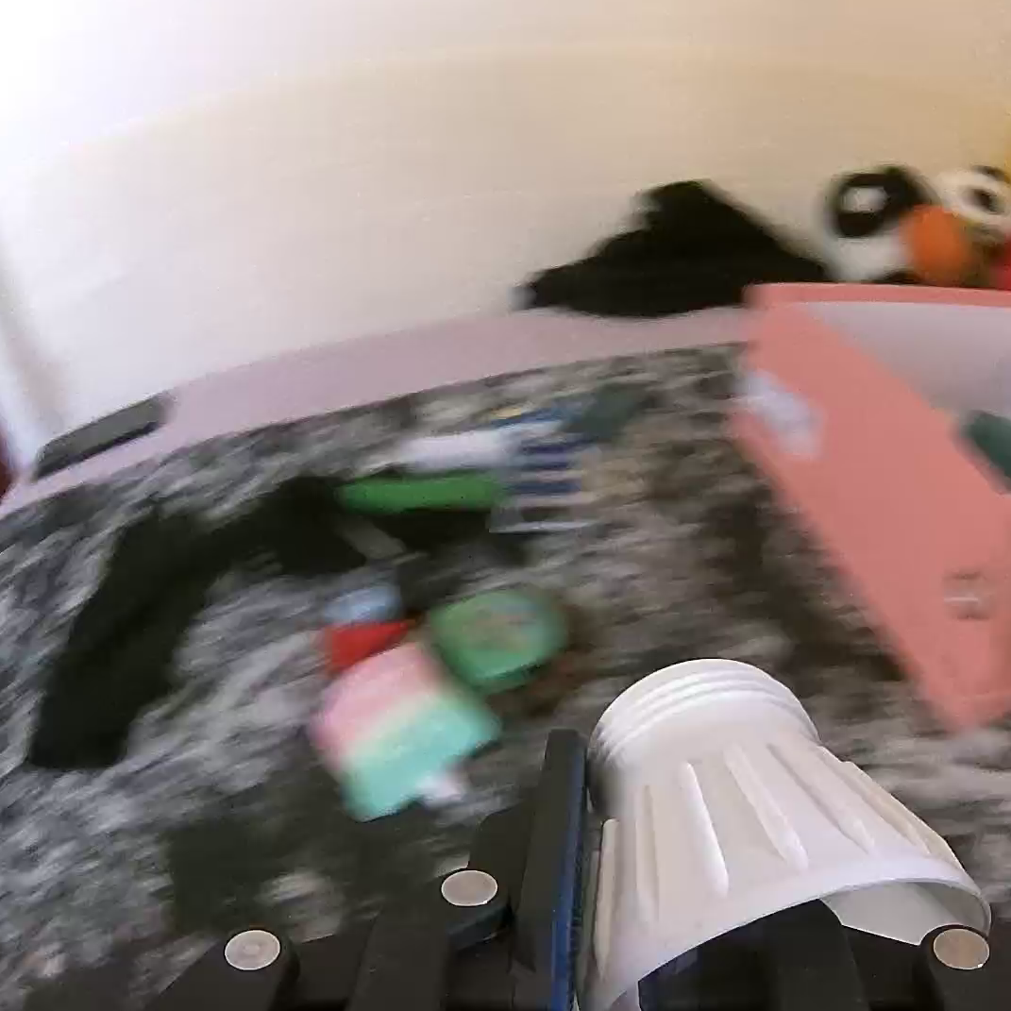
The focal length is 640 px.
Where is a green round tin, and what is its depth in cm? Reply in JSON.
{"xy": [499, 633], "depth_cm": 34.2}
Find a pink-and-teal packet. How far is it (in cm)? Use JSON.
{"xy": [395, 737], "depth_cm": 30.2}
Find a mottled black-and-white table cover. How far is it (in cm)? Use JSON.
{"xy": [141, 869], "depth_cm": 25.4}
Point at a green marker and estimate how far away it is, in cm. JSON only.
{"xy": [424, 492], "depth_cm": 40.2}
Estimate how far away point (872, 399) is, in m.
0.34
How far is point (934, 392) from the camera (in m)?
0.54
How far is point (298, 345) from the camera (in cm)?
76.6
